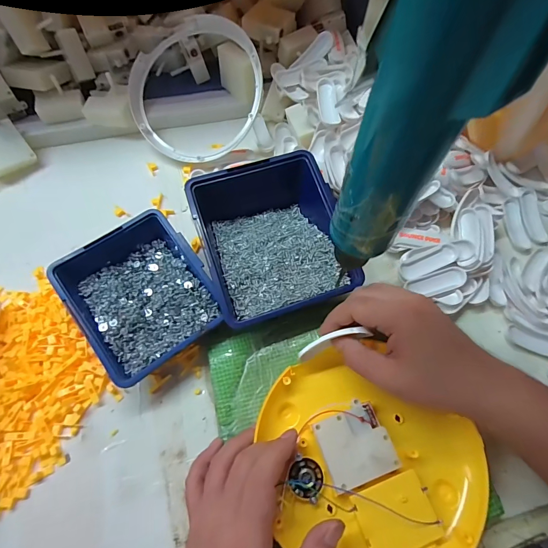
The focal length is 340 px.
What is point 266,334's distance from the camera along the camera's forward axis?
13.52 inches

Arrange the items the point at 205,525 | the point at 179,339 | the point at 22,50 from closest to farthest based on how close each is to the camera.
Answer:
the point at 205,525 → the point at 179,339 → the point at 22,50

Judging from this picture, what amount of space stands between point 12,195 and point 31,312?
181 mm

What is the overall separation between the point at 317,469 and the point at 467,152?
16.24 inches

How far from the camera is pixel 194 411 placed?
12.76 inches

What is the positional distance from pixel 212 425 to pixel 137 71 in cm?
45.3

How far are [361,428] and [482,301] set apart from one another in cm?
20.5

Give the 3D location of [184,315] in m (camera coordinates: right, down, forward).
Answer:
(-0.088, 0.041, 0.331)

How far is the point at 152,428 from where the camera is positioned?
31.7 centimetres

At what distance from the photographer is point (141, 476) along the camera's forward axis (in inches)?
11.80

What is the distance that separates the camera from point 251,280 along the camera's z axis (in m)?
0.341

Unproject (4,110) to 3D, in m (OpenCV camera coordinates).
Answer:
(-0.349, -0.210, 0.437)

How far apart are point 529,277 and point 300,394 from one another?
0.294 m

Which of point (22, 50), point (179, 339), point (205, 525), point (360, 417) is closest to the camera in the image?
point (205, 525)

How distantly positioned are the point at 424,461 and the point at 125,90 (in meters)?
0.544

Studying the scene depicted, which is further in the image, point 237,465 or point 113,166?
point 113,166

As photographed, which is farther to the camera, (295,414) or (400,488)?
(295,414)

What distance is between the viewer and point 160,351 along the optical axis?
12.42 inches

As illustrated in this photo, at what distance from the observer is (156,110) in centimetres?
46.9

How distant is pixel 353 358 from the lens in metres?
0.282

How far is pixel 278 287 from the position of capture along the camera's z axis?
0.337m

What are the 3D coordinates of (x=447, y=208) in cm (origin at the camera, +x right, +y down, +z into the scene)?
(21.0, -7.9, 40.6)

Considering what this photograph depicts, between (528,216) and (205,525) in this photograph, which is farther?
(528,216)
